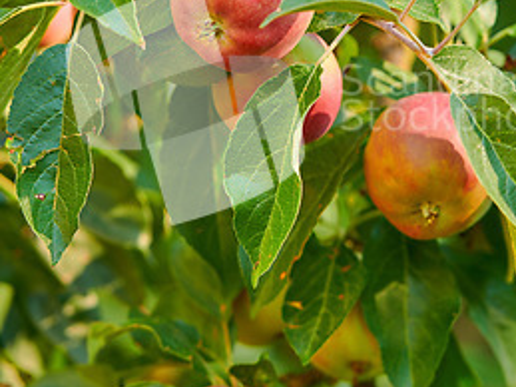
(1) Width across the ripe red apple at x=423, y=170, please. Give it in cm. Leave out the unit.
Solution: 6.7
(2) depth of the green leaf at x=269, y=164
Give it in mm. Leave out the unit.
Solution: 660
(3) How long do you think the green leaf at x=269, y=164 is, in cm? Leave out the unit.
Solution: 9.3
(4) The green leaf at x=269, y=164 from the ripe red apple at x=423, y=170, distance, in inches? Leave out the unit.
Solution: 3.7
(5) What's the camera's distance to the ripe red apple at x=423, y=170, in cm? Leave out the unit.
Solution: 72.0
